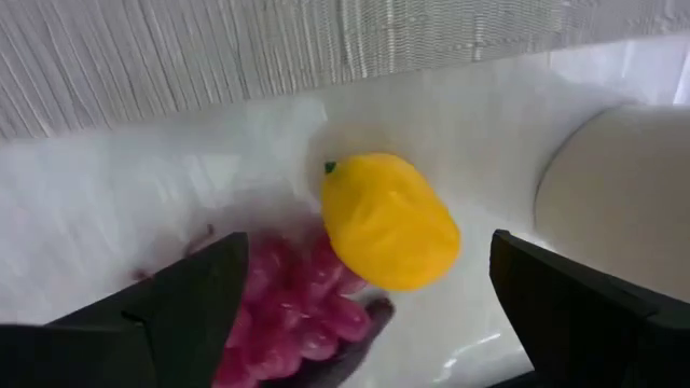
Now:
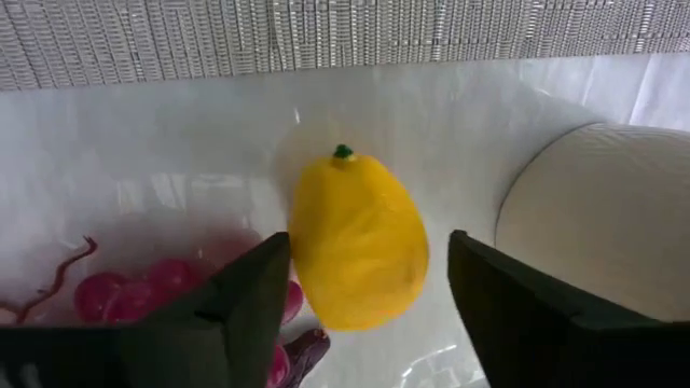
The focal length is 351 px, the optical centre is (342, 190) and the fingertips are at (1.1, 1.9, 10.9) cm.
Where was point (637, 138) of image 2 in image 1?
[666, 114]
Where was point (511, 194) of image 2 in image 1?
[547, 175]
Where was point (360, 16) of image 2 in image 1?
[412, 31]
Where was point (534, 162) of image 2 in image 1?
[568, 143]
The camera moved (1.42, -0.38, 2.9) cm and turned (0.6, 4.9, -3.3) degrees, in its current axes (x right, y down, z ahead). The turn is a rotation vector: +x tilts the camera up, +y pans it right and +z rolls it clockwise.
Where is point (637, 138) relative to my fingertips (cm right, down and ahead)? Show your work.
Match in image 1: (666, 114)
Lens distortion: small
Without the rotation = (666, 114) rotated by (-0.6, -4.9, 3.3) degrees = (617, 140)
Shift in x = 617 - 637 = -20 px
Pixels from centre = 617 - 342 = 275 px
Depth = (focal length * move right - pixels from centre * move ahead) / shift = (351 * 1.42 - 275 * 2.9) / (-20) = (498.42 - 797.5) / (-20) = -299.08 / (-20) = 15.0 cm
Right of the camera ~ 12.8 cm
Down from the camera ~ -2.3 cm
From the fingertips = (right, down, depth) - fingertips = (12.8, -2.3, 15.0) - (1.1, 1.9, 10.9) = (11.7, -4.2, 4.1) cm
Between the fingers? no
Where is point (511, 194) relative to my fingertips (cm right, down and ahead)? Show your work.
Match in image 1: (547, 175)
Lens distortion: small
Without the rotation = (547, 175) rotated by (-0.6, -4.9, 3.3) degrees = (509, 190)
Shift in y = 190 - 194 = -4 px, too small to triangulate
Depth ~ 16.2 cm
Right of the camera = (x - centre x) * depth / focal length = (511 - 342) * 16.2 / 351 = 7.8 cm
Down from the camera = (y - centre y) * depth / focal length = (194 - 190) * 16.2 / 351 = 0.2 cm
From the fingertips = (right, down, depth) - fingertips = (7.8, 0.2, 16.2) - (1.1, 1.9, 10.9) = (6.7, -1.7, 5.3) cm
Between the fingers? no
